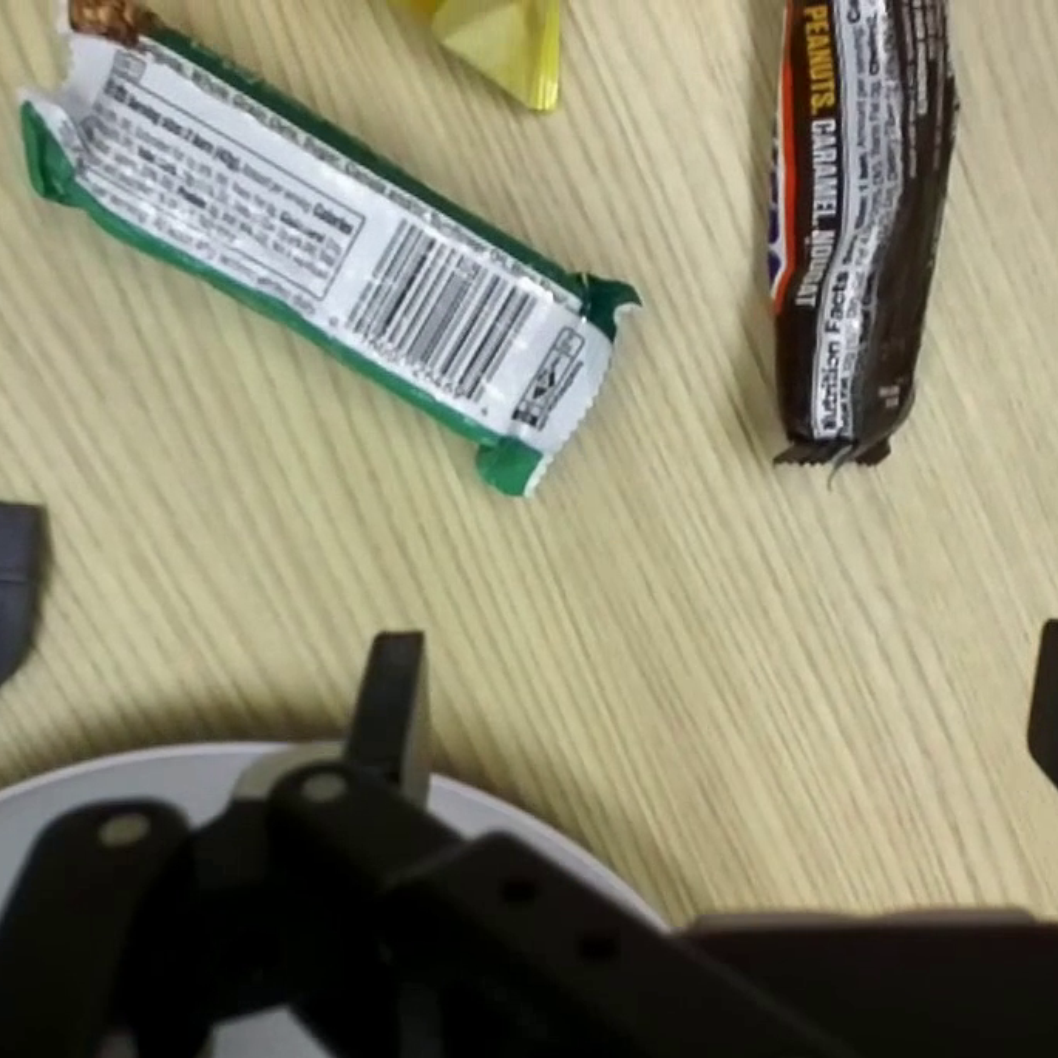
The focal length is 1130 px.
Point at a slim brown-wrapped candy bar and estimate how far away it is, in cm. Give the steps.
Position in the image: (862, 232)
Endpoints: (768, 222), (938, 239)
Size in the image = √((938 − 768)² + (239 − 222)²) = 171 px
Actual size ≈ 3.6 cm
Distance from the camera = focal length × actual size / size in the image = 1130 × 3.6 / 171 = 23.8 cm
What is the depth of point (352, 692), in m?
0.270
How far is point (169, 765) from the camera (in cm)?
26.1
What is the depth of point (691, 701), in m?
0.274
